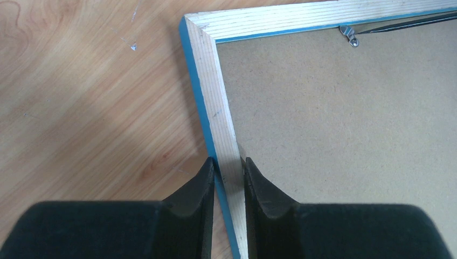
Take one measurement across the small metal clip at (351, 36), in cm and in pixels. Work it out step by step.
Real size ≈ 1.9 cm
Endpoints: (343, 25), (358, 45)
Size in the image = √((358 − 343)² + (45 − 25)²) = 25 px
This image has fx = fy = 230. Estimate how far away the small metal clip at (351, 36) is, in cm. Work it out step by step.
Distance = focal length × real size / size in the image = 230 × 1.9 / 25 = 17.5 cm
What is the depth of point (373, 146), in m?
0.190
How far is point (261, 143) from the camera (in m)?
0.157
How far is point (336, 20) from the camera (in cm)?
16.2
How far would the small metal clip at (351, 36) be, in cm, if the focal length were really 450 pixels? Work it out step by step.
Distance = focal length × real size / size in the image = 450 × 1.9 / 25 = 34.2 cm
